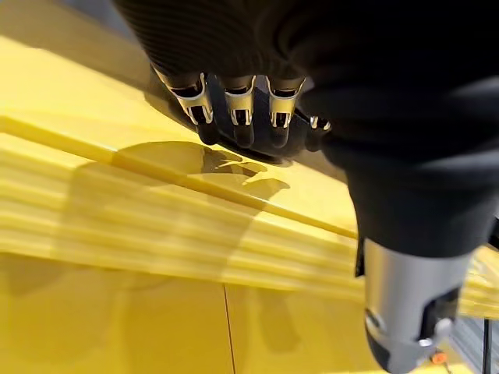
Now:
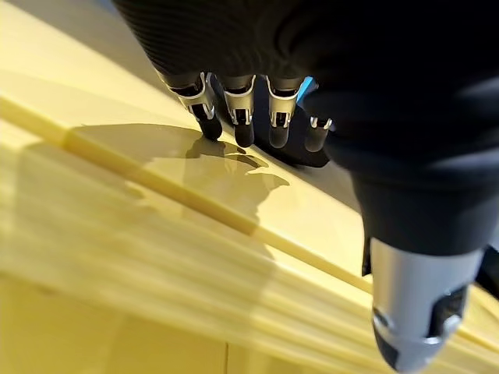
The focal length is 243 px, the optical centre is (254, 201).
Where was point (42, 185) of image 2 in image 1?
[115, 226]
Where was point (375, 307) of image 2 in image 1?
on the gripper
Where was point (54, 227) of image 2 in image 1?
[125, 253]
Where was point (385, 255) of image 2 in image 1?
on the gripper
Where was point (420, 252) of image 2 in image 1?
on the gripper
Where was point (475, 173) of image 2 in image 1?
on the gripper
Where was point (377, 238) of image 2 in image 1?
on the gripper
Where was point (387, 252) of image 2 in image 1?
on the gripper
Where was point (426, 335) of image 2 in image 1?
on the gripper
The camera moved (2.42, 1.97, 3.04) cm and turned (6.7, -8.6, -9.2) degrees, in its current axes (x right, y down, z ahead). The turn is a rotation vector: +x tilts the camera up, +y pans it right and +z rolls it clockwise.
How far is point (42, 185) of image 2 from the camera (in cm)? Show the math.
Same point in image 1: (115, 226)
Lens distortion: small
Without the rotation = (115, 226) rotated by (-6.7, 8.6, 9.2) degrees = (154, 234)
Parallax in x = 154 - 42 = 112 px
Pixels from centre = 154 - 254 = -100 px
Depth = (focal length * move right - pixels from centre * move ahead) / parallax = (243 * 2.42 - (-100) * 3.04) / 112 = (588.06 - (-304)) / 112 = 892.06 / 112 = 8.0 cm
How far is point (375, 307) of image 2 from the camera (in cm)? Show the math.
Same point in image 1: it moves with the camera, so can't triangulate
Depth by eye ~ 7.9 cm
